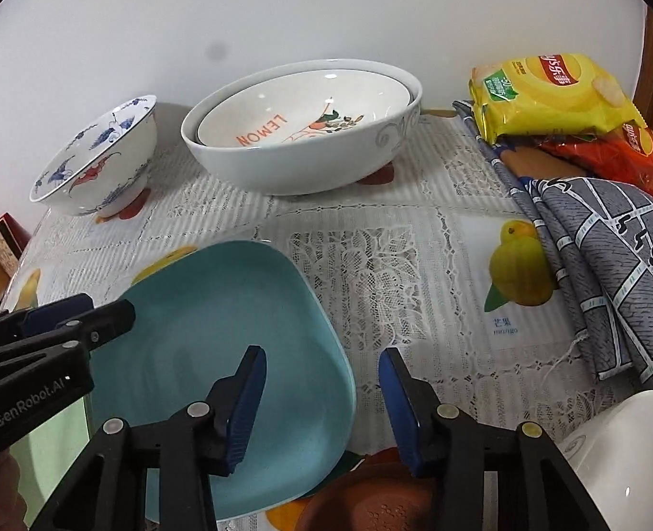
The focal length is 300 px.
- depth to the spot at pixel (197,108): 8.8 inches.
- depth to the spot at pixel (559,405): 4.3 inches.
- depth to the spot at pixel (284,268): 5.9 inches.
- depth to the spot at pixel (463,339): 5.7 inches.
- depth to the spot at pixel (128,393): 5.4 inches.
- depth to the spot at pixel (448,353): 5.5 inches.
